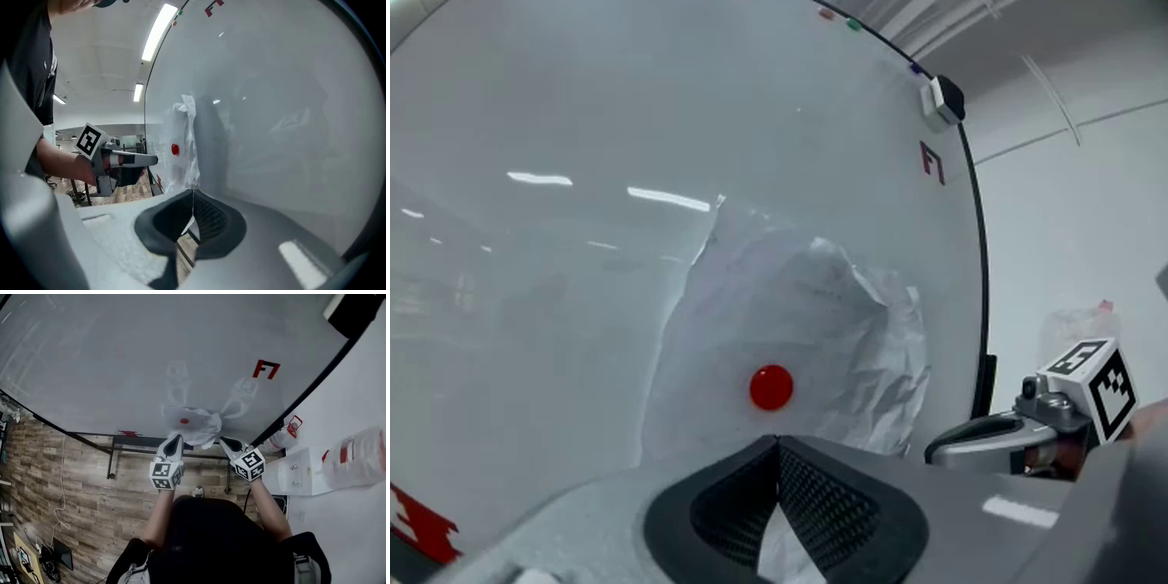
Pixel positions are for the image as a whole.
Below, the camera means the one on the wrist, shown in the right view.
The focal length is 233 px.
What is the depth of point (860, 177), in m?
0.195
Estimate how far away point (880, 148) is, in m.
0.211
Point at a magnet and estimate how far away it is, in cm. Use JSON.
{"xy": [773, 387], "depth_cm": 15.3}
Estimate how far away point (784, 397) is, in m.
0.156
